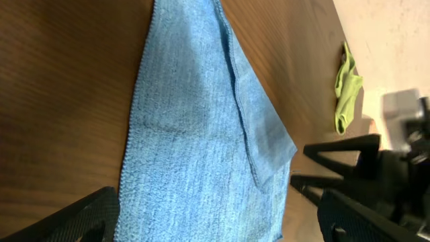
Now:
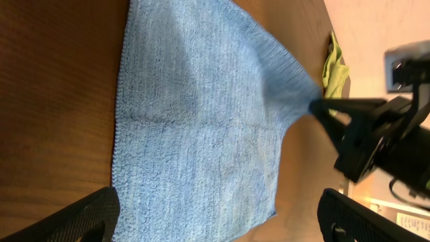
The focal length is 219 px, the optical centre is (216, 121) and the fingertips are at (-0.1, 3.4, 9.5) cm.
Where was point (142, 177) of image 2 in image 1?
[149, 186]
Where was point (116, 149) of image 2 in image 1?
[127, 155]
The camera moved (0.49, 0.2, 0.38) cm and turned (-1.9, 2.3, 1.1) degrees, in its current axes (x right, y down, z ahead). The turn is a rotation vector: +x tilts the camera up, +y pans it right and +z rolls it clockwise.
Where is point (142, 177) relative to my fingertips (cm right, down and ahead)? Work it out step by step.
Same point in image 1: (149, 186)
Lens distortion: small
With the camera's turn undone = (149, 186) rotated by (1.9, -2.3, -1.1) degrees = (141, 180)
Parallax in y = 180 - 177 = 3 px, too small to triangulate
Depth: about 18.7 cm
Right of the camera = (x - centre x) * depth / focal length = (142 - 216) * 18.7 / 219 = -6.3 cm
Down from the camera = (y - centre y) * depth / focal length = (177 - 121) * 18.7 / 219 = 4.8 cm
From the fingertips = (right, down, depth) - fingertips = (-6.3, 4.8, 18.7) - (-0.1, 3.4, 9.5) = (-6.2, 1.4, 9.2) cm
Is that point where the fingertips would close? no
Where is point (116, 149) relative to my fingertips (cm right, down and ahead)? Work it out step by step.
Same point in image 1: (127, 155)
Lens distortion: small
With the camera's turn undone = (127, 155) rotated by (1.9, -2.3, -1.1) degrees = (118, 150)
Parallax in x = 118 - 116 = 2 px, too small to triangulate
Depth: about 16.8 cm
Right of the camera = (x - centre x) * depth / focal length = (116 - 216) * 16.8 / 219 = -7.7 cm
Down from the camera = (y - centre y) * depth / focal length = (149 - 121) * 16.8 / 219 = 2.1 cm
From the fingertips = (right, down, depth) - fingertips = (-7.7, 2.1, 16.8) - (-0.1, 3.4, 9.5) = (-7.6, -1.3, 7.3) cm
Is that point where the fingertips would close? no
